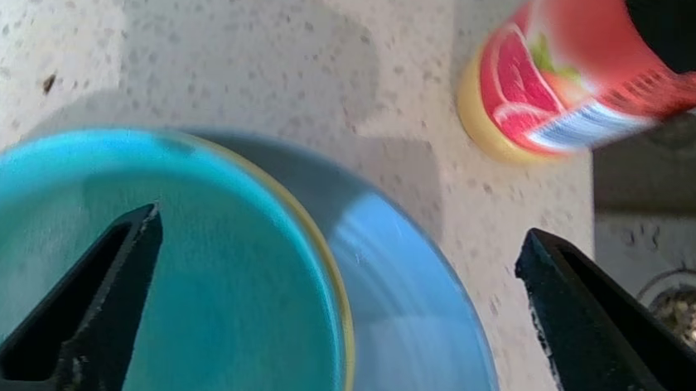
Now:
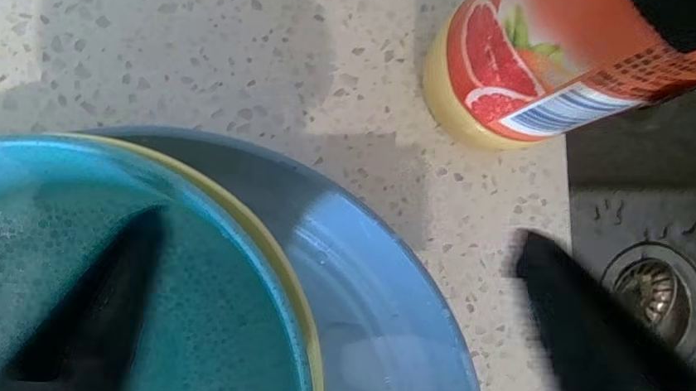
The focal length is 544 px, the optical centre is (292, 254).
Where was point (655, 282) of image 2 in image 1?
[691, 310]
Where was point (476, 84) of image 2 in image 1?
[504, 102]
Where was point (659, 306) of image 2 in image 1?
[694, 335]
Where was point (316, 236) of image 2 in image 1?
[353, 234]
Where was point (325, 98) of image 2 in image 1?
[367, 111]
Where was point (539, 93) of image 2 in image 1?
[560, 110]
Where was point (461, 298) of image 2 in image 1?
[485, 299]
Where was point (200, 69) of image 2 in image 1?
[256, 82]
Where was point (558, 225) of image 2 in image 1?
[582, 238]
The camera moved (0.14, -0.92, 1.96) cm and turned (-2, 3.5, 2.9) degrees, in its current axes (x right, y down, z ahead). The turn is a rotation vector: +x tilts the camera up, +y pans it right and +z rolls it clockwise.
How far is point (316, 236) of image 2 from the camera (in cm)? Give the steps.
In image 1: (353, 234)
Lens distortion: small
With the camera's turn undone = (353, 234) rotated by (2, -3.5, -2.9) degrees = (318, 213)
Disparity in y = 213 - 236 = -23 px
Pixels from centre = 213 - 254 = -41 px
Depth = (focal length * move down - pixels from centre * move ahead) / disparity = (544 * (-0.92) - (-41) * 1.96) / (-23) = (-500.48 - (-80.36)) / (-23) = -420.12 / (-23) = 18.3 cm
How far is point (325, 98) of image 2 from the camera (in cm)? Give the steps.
In image 1: (367, 111)
Lens distortion: small
With the camera's turn undone = (367, 111) rotated by (2, -3.5, -2.9) degrees = (326, 89)
Disparity in y = 89 - 98 = -9 px, too small to triangulate
Depth ~ 19.2 cm
